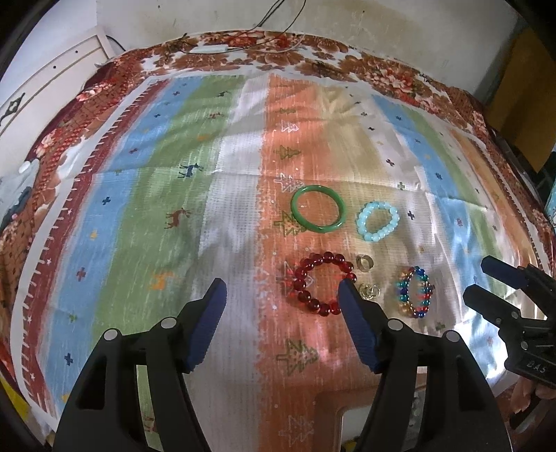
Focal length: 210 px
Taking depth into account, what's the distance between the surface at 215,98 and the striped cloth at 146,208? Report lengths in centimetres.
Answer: 30.5 centimetres
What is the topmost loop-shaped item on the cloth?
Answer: A dark green bangle
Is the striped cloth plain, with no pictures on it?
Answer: No, the striped cloth has small figures printed on it.
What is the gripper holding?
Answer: The gripper at the bottom isn't holding anything; its jaws are open.
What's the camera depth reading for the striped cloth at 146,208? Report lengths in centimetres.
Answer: 24.1 centimetres
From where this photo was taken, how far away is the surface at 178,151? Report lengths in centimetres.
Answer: 29.8 centimetres
